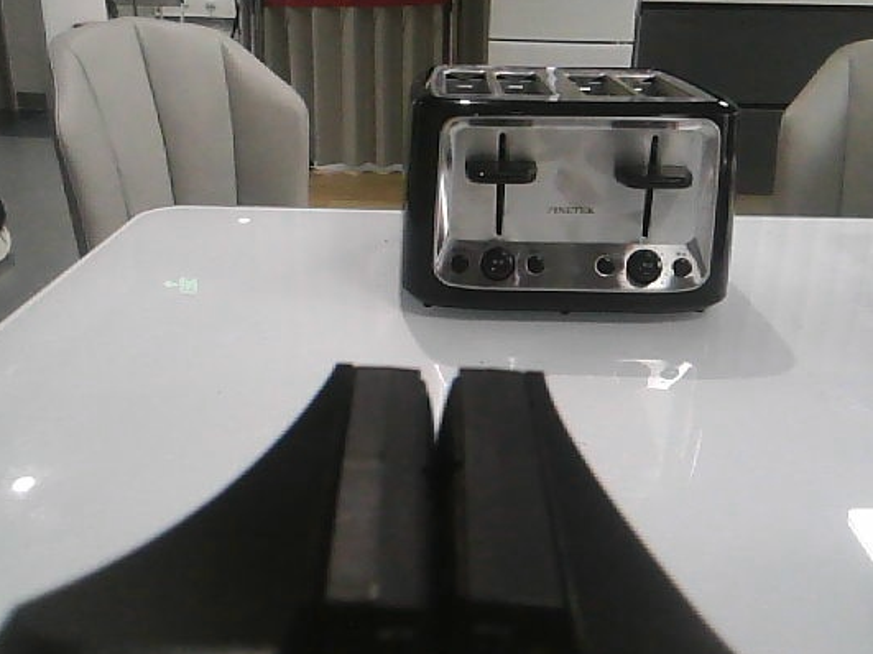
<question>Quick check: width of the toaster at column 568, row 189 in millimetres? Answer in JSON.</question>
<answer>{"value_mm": 251}</answer>
